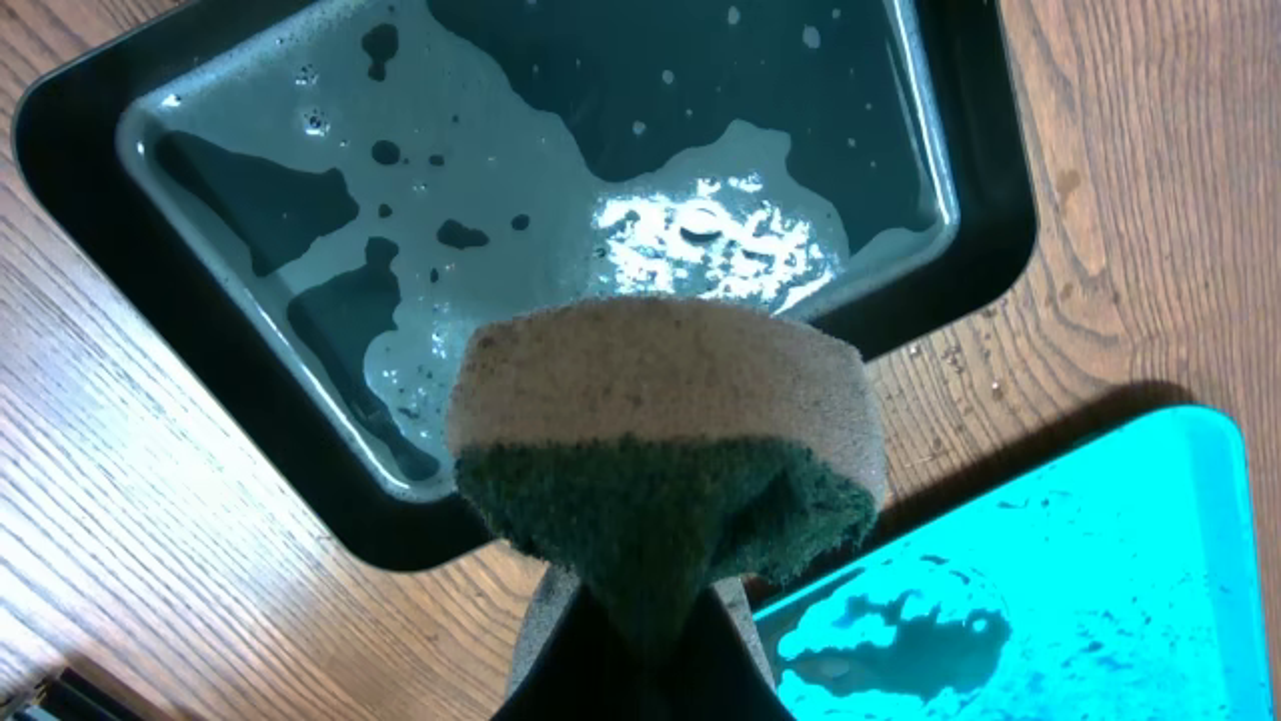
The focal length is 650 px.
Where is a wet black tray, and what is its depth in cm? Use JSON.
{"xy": [407, 533], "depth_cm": 25.6}
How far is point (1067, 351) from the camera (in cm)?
29.4
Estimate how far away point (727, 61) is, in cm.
21.9
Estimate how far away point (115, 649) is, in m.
0.286
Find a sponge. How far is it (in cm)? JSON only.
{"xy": [669, 447], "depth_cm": 7.2}
